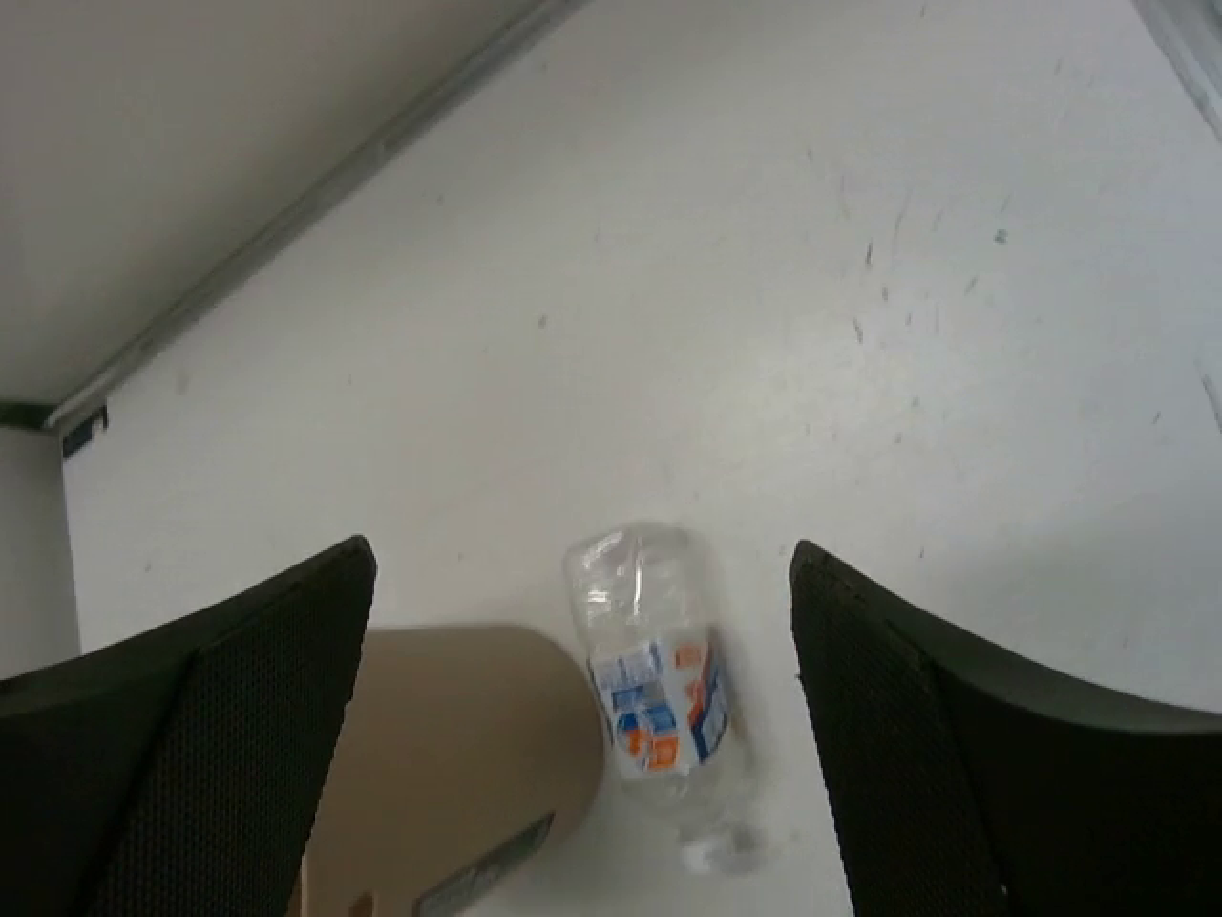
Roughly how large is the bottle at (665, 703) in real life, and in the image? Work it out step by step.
Physical size ≈ 22.0 cm
Edge pixels: (619, 529), (711, 872)
Apparent size = √((711 − 619)² + (872 − 529)²) = 355 px
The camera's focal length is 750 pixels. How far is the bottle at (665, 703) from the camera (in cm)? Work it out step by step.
Depth = focal length × physical size / apparent size = 750 × 22.0 / 355 = 46.5 cm
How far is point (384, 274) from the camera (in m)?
0.659
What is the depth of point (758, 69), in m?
0.494
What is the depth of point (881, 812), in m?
0.097
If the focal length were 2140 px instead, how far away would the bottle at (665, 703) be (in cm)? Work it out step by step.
Depth = focal length × physical size / apparent size = 2140 × 22.0 / 355 = 132.6 cm
